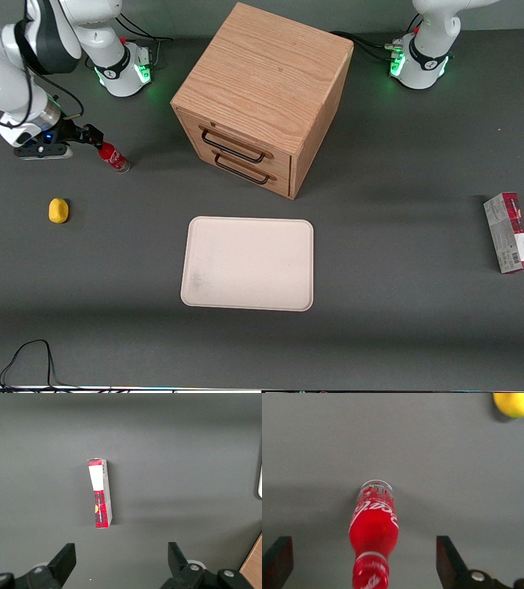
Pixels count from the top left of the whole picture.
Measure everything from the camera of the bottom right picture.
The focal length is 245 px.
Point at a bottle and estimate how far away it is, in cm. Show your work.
Pixel: (374, 538)
Endpoints: (349, 539), (397, 539)
Size in the image = 397 − 349 = 48 px
Real size ≈ 4.2 cm
Distance = focal length × real size / size in the image = 245 × 4.2 / 48 = 21.4 cm
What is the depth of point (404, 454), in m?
0.34
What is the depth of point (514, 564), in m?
0.38
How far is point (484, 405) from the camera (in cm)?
33.3
